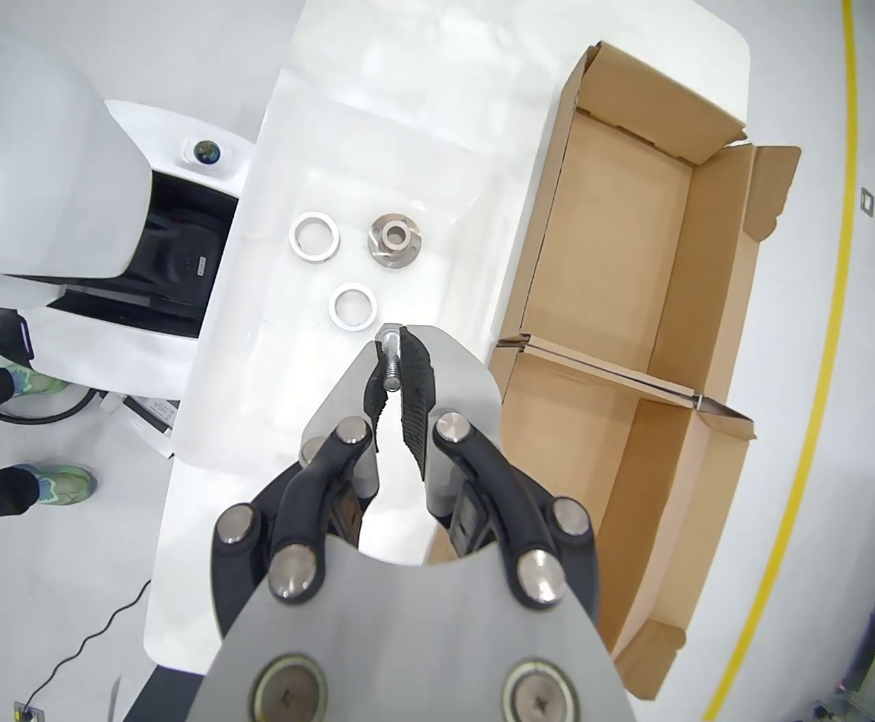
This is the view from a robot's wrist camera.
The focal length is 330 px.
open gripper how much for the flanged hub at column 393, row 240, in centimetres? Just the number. 5.5
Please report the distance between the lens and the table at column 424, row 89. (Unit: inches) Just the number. 13.9
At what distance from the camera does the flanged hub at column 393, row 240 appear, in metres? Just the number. 0.340
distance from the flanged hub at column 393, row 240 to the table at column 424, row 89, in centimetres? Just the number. 17.5
